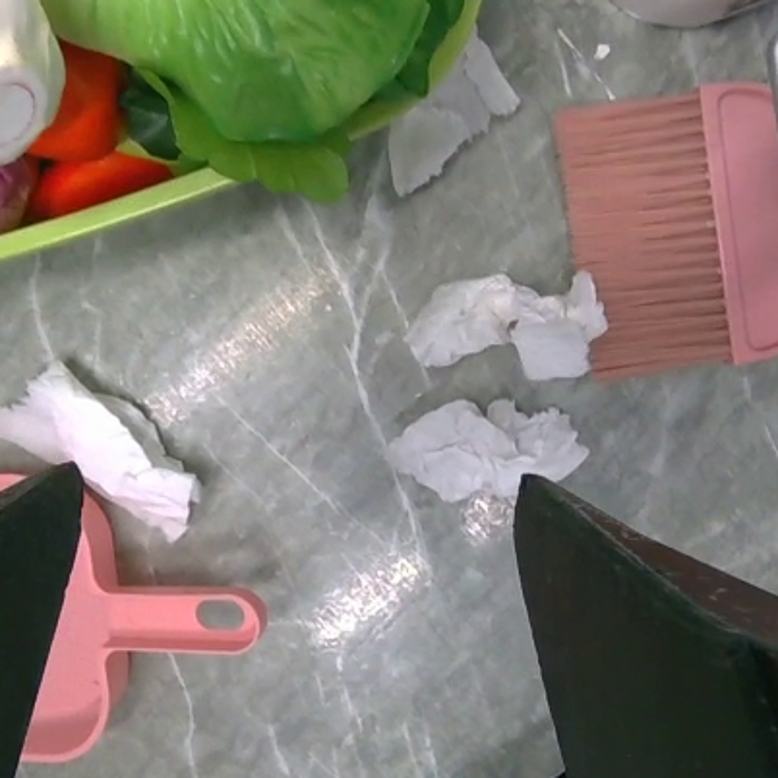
Prompt: Toward which side of the frame must the pink dustpan be moved to get to the white paper scrap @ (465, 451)? Say left or right.
Response: right

Prompt: If the pink dustpan is your reference, is the white paper scrap up or down in this image?
Response: up

